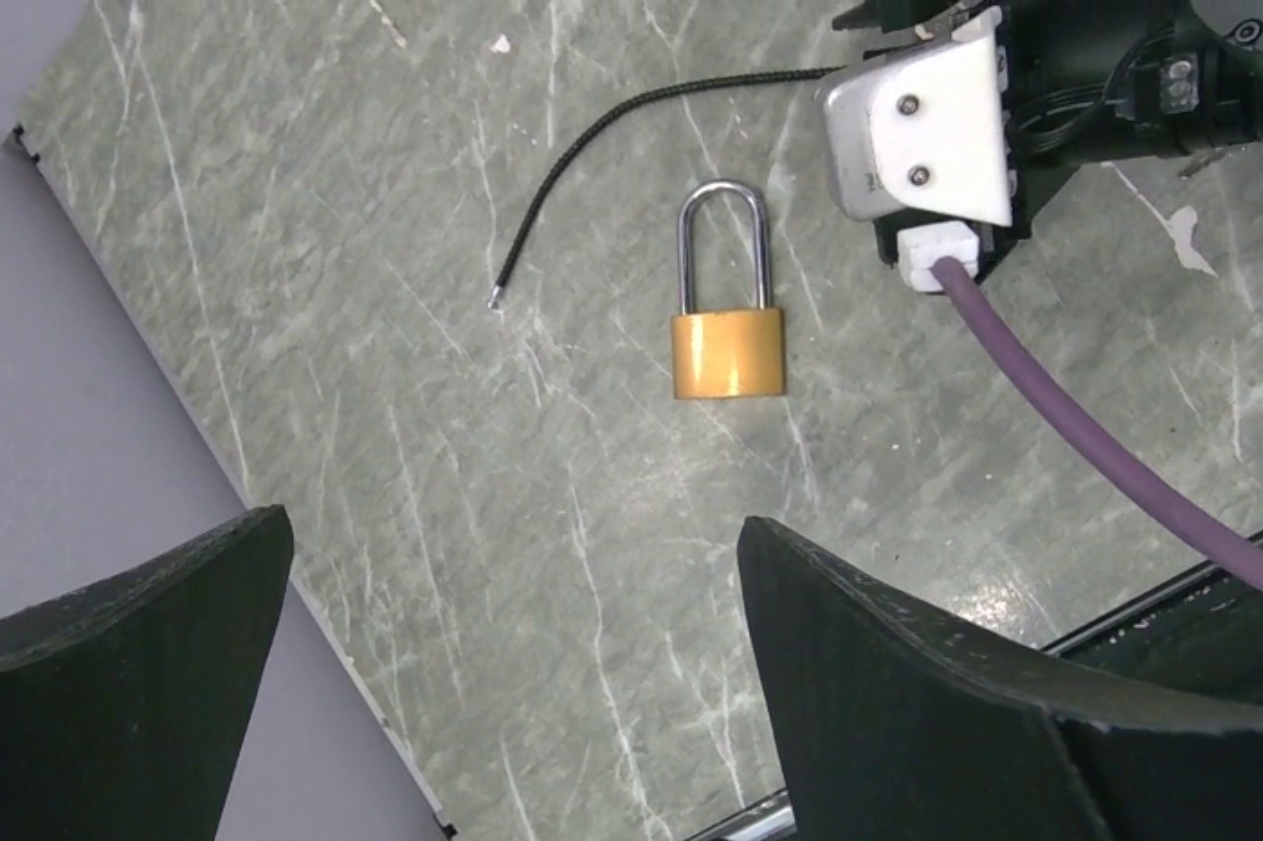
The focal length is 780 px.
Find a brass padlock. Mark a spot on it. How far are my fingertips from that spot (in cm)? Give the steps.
Where the fingertips would meet: pixel (513, 528), depth ~ 14.9 cm
Brass padlock: pixel (725, 343), depth ~ 40.1 cm
Forward = object depth - fingertip depth = 40.1 - 14.9 = 25.2 cm
Right of the fingertips ~ 9.8 cm
Down from the fingertips ~ -6.6 cm
Total distance = sqrt(forward**2 + right**2 + down**2) = sqrt(25.2**2 + 9.8**2 + (-6.6)**2) = 27.8 cm
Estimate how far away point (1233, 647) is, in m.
0.34
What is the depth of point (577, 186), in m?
0.44
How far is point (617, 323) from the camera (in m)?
0.44
